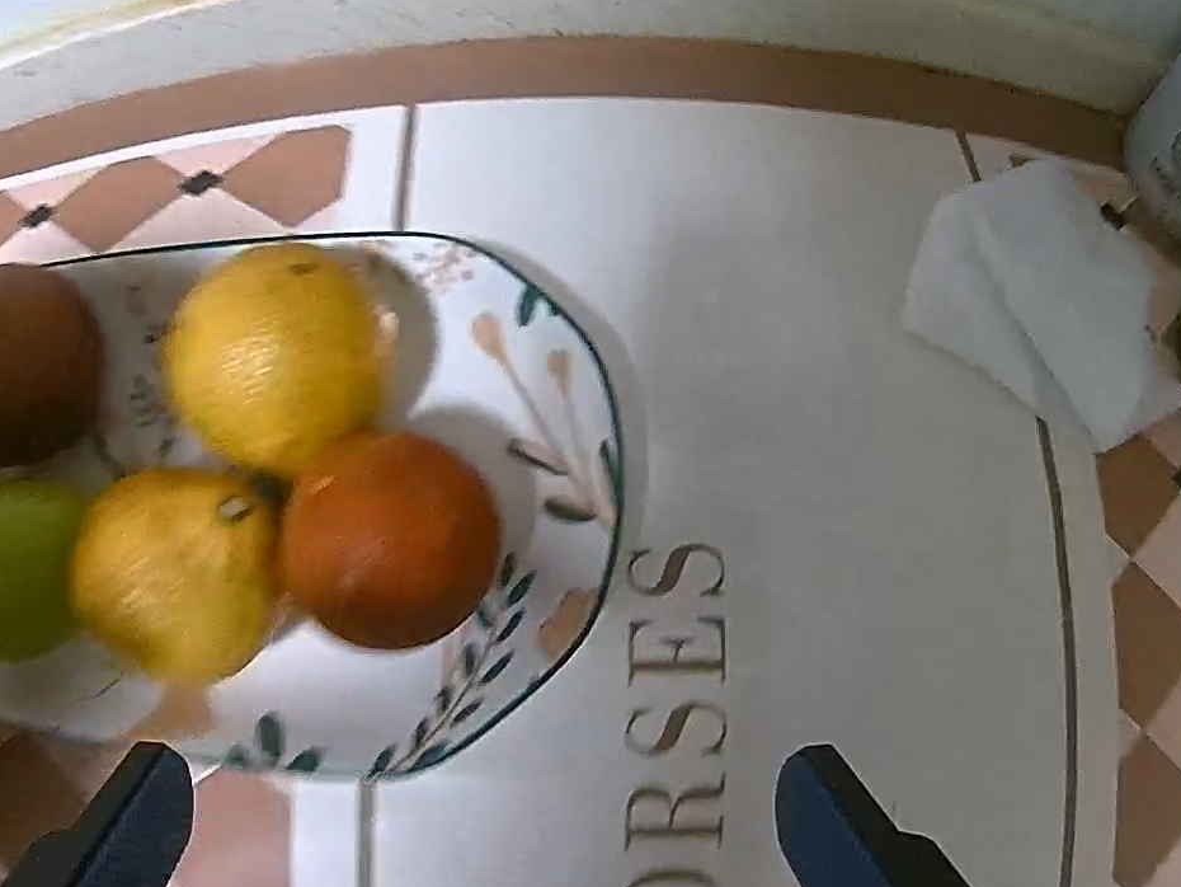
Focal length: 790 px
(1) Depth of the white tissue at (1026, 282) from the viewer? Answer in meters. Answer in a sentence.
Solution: The distance from the camera to the white tissue at (1026, 282) is 0.223 meters.
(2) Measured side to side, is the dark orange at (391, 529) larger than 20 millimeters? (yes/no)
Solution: yes
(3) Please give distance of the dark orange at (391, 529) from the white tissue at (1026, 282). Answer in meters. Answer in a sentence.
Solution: The actual distance between the dark orange at (391, 529) and the white tissue at (1026, 282) is close to 0.240 meters.
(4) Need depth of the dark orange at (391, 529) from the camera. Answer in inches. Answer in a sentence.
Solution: The camera sees the dark orange at (391, 529) at a depth of 6.8 inches.
